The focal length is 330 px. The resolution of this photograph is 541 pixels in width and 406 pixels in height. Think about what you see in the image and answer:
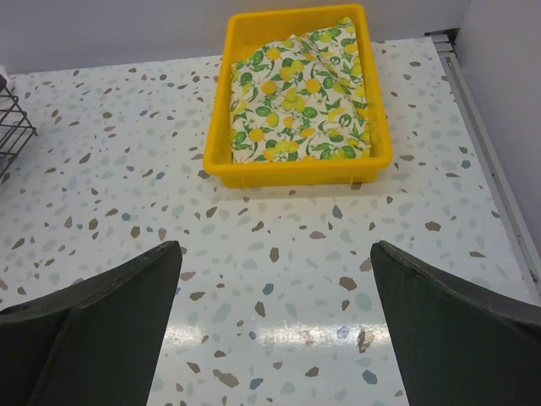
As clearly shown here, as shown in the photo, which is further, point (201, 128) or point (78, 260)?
point (201, 128)

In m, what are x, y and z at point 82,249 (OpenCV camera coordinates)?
(-0.274, 0.058, 0.464)

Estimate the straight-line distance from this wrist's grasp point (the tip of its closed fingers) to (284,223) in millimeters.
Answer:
303

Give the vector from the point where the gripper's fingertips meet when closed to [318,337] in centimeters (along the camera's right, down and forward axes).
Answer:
(4.8, 12.8, 22.3)

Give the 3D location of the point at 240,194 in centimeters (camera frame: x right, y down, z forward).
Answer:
(-5.3, -1.9, 48.4)

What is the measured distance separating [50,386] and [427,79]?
2.091ft

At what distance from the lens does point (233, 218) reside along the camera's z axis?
1.524 feet

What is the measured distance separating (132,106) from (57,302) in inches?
24.17

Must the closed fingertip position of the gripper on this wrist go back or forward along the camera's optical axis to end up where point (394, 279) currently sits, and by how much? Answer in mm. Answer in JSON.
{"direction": "back", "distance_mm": 28}

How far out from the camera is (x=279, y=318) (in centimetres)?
38.8

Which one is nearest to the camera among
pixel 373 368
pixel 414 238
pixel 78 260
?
pixel 373 368

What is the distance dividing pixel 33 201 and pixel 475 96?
75.9 cm

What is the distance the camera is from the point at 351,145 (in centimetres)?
47.3

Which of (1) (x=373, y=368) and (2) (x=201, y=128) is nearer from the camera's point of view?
(1) (x=373, y=368)

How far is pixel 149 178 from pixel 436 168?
430mm

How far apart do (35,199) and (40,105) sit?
0.784ft

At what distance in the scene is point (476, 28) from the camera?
579 millimetres

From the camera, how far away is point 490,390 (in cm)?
6.9

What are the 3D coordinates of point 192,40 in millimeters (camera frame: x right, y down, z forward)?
(-172, -341, 670)

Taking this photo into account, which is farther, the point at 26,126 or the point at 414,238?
the point at 26,126

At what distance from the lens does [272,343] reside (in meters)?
0.374

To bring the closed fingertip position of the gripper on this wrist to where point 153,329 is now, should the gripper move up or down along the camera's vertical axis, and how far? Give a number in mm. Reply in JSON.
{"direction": "down", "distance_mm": 25}

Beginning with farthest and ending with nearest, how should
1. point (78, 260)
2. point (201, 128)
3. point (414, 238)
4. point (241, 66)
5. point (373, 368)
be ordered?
1. point (201, 128)
2. point (241, 66)
3. point (78, 260)
4. point (414, 238)
5. point (373, 368)

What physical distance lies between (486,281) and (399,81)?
35.8cm

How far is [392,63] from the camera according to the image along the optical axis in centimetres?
59.6

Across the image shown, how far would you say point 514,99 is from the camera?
477mm

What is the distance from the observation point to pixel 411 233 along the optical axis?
1.396 feet
